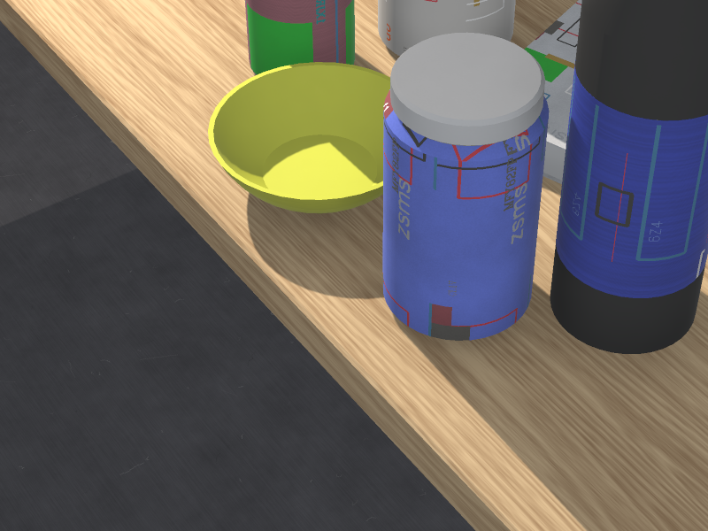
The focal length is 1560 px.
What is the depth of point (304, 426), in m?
1.693
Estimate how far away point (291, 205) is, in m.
0.838
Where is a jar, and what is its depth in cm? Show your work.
Location: (462, 184)
Endpoints: (464, 340), (466, 33)
Apparent size = √((466 − 464)² + (340 − 33)²) = 307 px
Real size ≈ 15.5 cm
Distance from the camera = focal length × real size / apparent size = 1560 × 15.5 / 307 = 78.8 cm
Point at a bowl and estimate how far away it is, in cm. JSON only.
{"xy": [304, 135], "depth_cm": 91.5}
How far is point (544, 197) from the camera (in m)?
0.879
